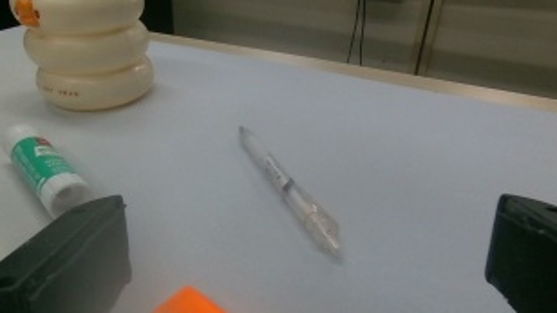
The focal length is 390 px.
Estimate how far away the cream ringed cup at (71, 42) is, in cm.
30.8
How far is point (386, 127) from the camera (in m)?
0.321
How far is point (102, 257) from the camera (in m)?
0.077
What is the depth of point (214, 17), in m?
1.670
